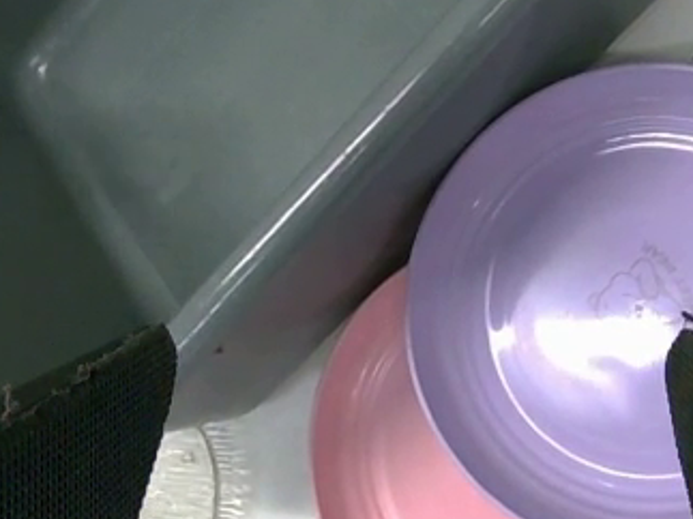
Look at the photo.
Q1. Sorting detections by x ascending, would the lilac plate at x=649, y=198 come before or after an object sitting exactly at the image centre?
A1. after

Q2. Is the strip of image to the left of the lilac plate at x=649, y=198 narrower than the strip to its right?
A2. no

